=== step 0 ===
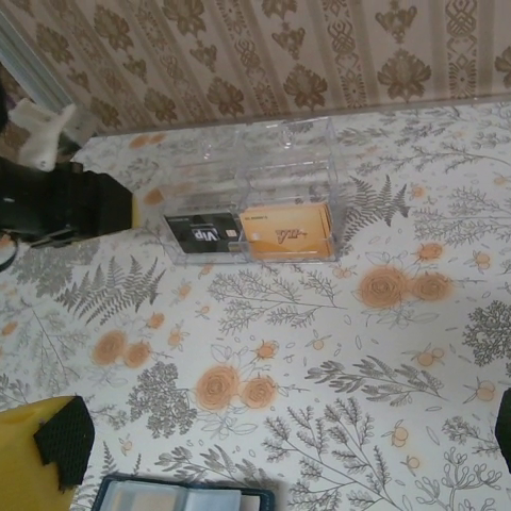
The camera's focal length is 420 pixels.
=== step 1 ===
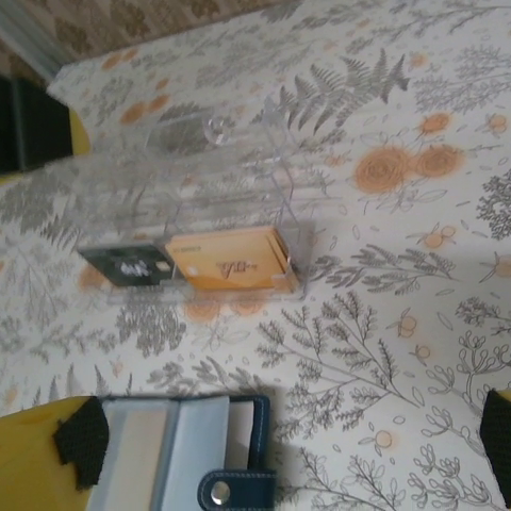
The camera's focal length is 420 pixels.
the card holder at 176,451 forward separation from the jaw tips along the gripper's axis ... 0.119 m
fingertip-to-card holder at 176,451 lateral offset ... 0.074 m left
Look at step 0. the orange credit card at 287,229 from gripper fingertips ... 0.325 m
